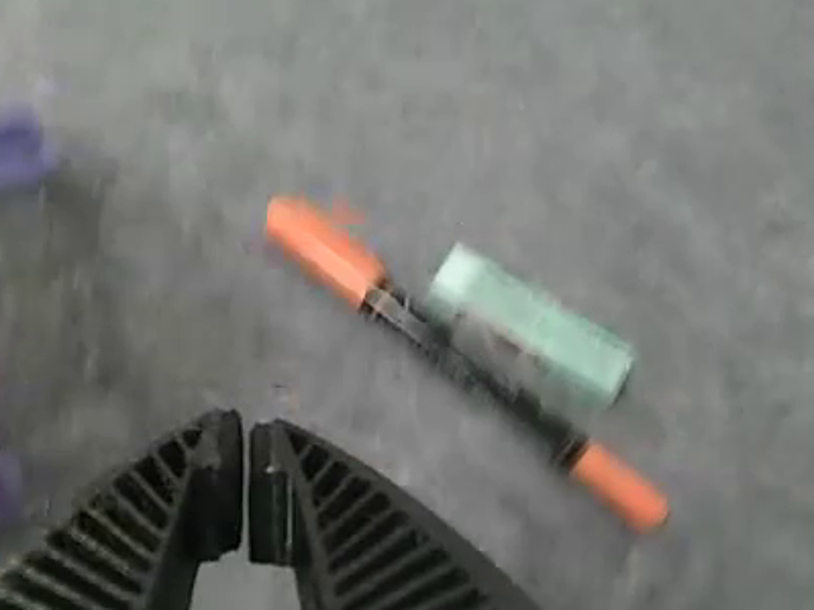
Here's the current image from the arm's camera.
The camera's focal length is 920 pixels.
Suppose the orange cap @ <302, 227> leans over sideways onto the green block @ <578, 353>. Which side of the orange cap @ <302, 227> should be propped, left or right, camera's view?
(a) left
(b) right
b
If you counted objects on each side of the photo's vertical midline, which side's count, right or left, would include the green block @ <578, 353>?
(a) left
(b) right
b
